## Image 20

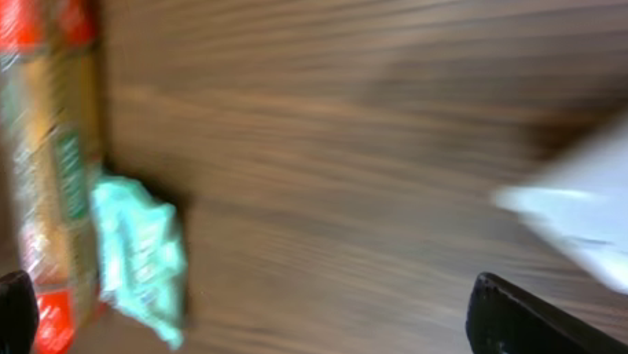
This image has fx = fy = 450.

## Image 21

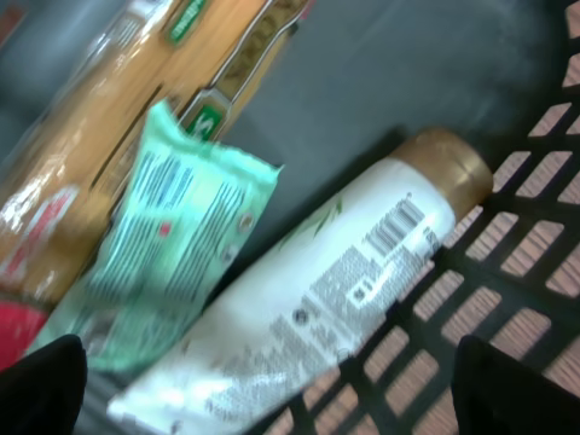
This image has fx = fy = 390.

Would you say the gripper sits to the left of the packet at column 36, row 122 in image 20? No.
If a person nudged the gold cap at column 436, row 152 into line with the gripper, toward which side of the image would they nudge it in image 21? Left.
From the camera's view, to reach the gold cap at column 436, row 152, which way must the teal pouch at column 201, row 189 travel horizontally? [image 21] Right.
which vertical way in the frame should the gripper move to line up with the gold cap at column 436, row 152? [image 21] Up.
